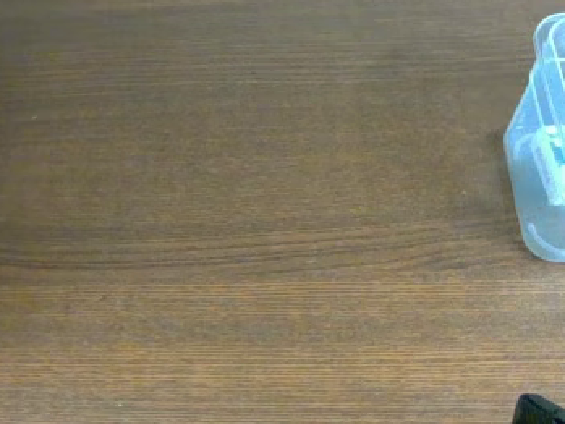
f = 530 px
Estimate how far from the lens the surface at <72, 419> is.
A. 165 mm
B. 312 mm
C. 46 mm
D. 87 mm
B

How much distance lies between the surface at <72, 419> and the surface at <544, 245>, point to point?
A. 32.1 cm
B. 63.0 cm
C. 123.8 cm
A

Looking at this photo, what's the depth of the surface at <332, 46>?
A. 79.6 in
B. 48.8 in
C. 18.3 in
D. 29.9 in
C

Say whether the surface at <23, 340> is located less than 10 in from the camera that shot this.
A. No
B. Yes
A

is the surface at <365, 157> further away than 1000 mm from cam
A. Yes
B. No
B

